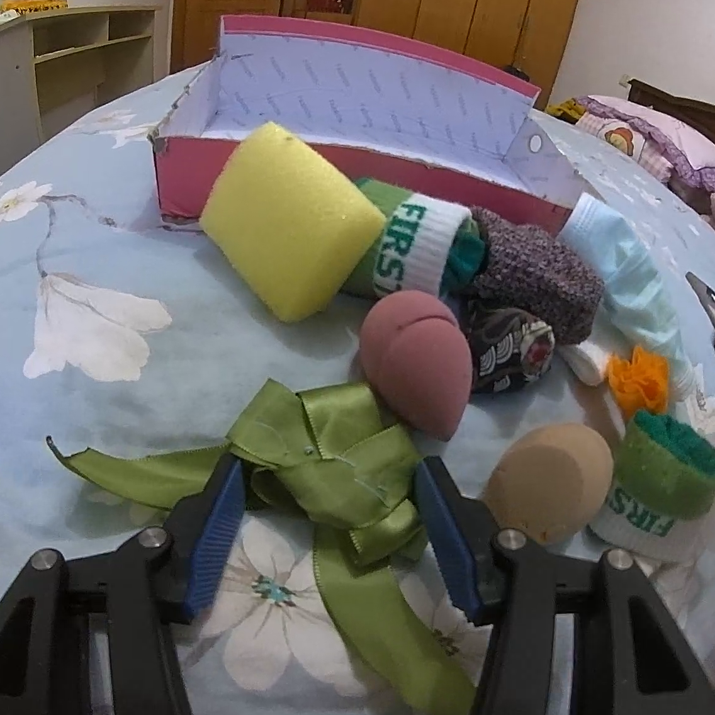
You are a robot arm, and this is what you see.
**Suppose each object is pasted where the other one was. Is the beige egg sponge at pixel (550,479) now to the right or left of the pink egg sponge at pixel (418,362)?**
left

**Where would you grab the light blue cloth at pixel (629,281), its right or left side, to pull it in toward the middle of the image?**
left

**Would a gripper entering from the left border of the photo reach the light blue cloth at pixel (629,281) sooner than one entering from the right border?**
no

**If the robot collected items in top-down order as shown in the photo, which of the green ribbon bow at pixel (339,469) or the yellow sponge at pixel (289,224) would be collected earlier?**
the yellow sponge

